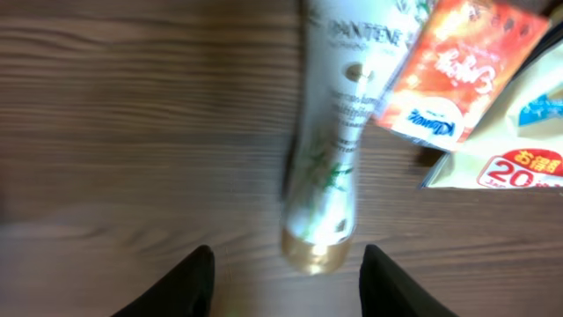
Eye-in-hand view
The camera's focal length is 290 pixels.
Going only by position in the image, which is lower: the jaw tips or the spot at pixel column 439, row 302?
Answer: The spot at pixel column 439, row 302
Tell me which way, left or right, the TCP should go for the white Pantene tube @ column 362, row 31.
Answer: right
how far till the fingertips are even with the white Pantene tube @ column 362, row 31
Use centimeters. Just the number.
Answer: 6.9
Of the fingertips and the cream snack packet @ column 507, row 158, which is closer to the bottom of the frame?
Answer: The fingertips
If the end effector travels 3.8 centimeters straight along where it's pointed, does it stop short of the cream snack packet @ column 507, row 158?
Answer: Yes
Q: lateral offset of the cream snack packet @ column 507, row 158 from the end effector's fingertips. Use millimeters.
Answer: 128 to the right
